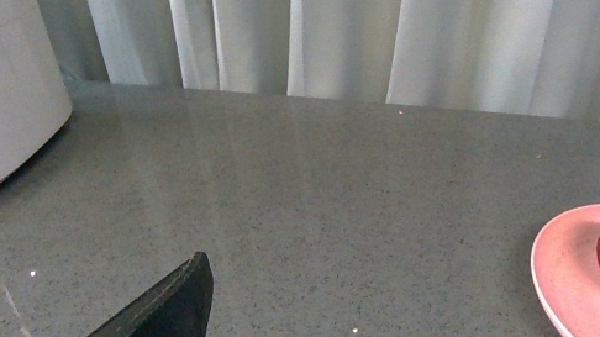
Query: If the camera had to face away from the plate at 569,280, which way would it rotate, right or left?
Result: Left
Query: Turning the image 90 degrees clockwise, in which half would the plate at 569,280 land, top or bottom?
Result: Bottom
